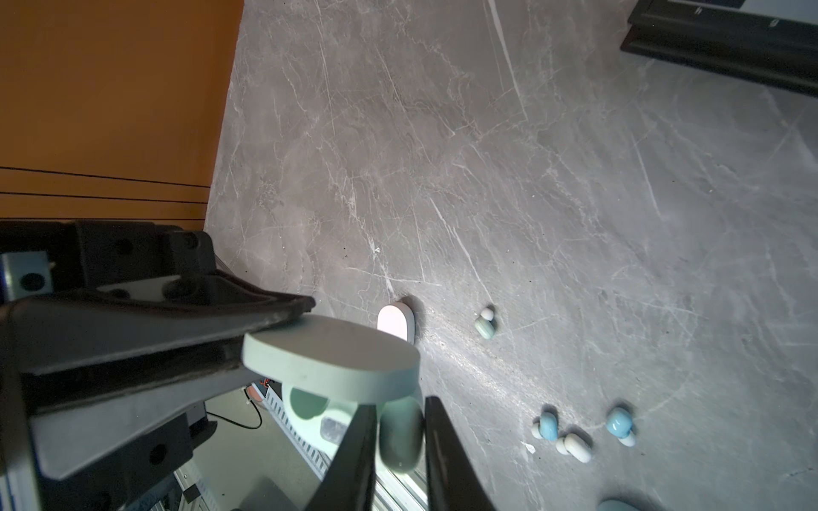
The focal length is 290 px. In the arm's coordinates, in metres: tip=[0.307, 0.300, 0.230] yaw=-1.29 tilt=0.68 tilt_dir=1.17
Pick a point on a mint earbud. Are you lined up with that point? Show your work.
Mint earbud: at (400, 437)
Where the gripper would land if lowered straight down: (396, 410)
Offset right in the picture: about 0.005 m
Offset up in the picture: about -0.003 m
Picture right, in the arm's axes = (cos(yaw), sin(yaw)) = (cos(-1.29), sin(-1.29)) = (0.277, -0.961)
Picture up, in the arm's axes = (-sin(yaw), cos(yaw)) = (0.961, 0.277)
Move = offset right * picture right + offset up * picture up = 0.005 * (0.277, -0.961) + (-0.003) * (0.961, 0.277) = (-0.001, -0.006) m
New position = tip + move = (0.307, 0.300) + (-0.001, -0.006) = (0.306, 0.294) m
Length of the move = sqrt((-0.001)^2 + (-0.006)^2) = 0.006 m
Lined up (within 0.02 m)? 0.006 < 0.02, so yes
